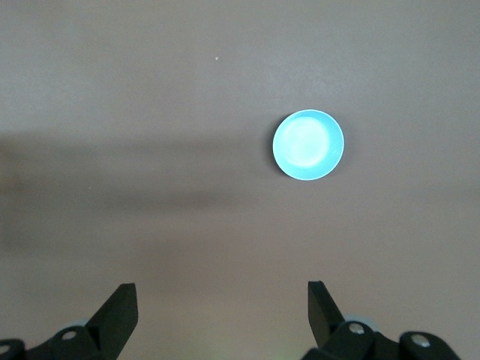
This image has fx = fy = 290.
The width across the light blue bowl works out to 0.123 m.
